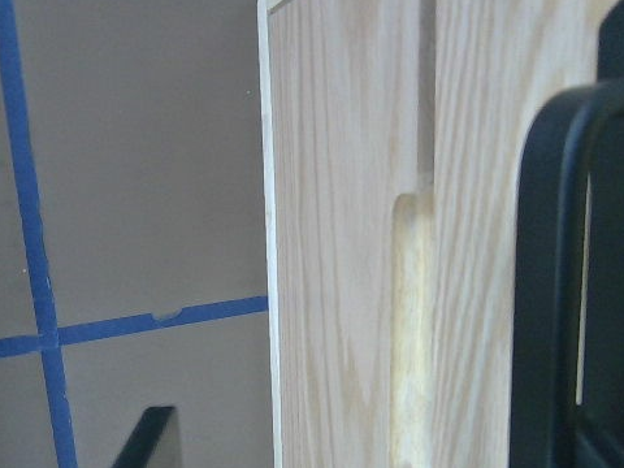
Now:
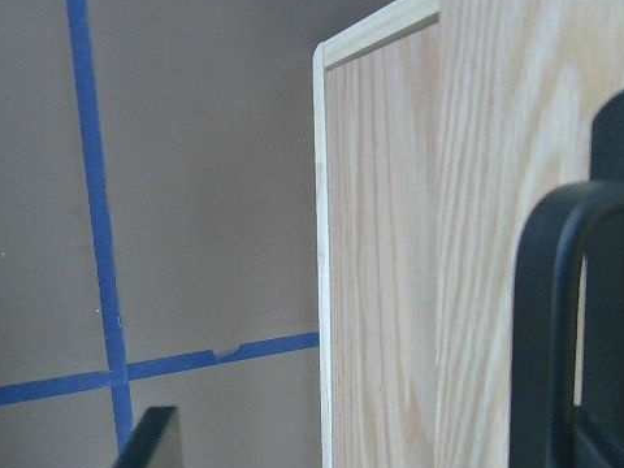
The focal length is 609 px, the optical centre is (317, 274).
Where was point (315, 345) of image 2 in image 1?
[263, 309]
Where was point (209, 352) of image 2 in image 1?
[148, 316]
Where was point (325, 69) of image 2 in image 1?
[269, 13]
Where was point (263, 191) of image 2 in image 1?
[204, 145]
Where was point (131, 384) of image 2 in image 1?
[64, 349]
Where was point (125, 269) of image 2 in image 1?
[54, 226]
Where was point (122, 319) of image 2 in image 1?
[52, 279]
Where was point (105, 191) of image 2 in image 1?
[30, 142]
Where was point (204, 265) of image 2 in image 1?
[141, 224]
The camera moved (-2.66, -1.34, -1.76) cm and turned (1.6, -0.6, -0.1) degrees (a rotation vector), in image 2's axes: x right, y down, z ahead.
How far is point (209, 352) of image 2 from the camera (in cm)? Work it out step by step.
Same point in image 1: (148, 316)
Lens distortion: small
Without the rotation = (148, 316) rotated by (-1.6, 0.6, 0.1) degrees = (154, 333)
Disparity in x = 154 - 209 = -55 px
Pixels from centre = 154 - 317 = -163 px
Depth = (focal length * move right - pixels from centre * move ahead) / disparity = (609 * (-2.66) - (-163) * (-1.76)) / (-55) = (-1619.94 - 286.88) / (-55) = -1906.82 / (-55) = 34.7 cm
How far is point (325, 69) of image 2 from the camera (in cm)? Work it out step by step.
Same point in image 1: (269, 13)
Lens distortion: small
Without the rotation = (269, 13) rotated by (-1.6, 0.6, 0.1) degrees = (276, 33)
Disparity in x = 276 - 325 = -49 px
Pixels from centre = 276 - 317 = -41 px
Depth = (focal length * move right - pixels from centre * move ahead) / disparity = (609 * (-2.66) - (-41) * (-1.76)) / (-49) = (-1619.94 - 72.16) / (-49) = -1692.1 / (-49) = 34.5 cm
